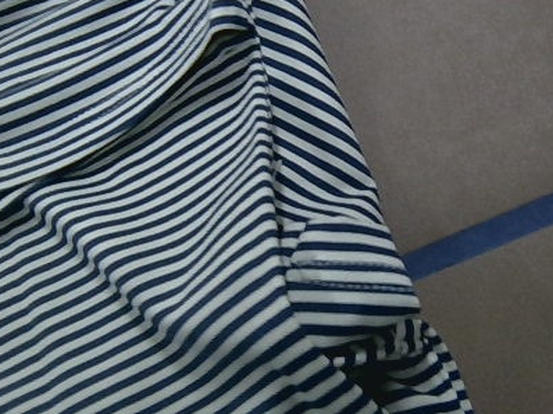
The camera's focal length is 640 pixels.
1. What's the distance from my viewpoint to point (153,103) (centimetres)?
24.5
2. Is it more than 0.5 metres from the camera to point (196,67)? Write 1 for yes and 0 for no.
0
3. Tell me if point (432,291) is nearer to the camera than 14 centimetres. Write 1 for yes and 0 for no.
0
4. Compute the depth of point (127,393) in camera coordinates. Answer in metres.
0.214
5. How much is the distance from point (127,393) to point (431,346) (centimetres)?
10.0
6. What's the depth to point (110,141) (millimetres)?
250
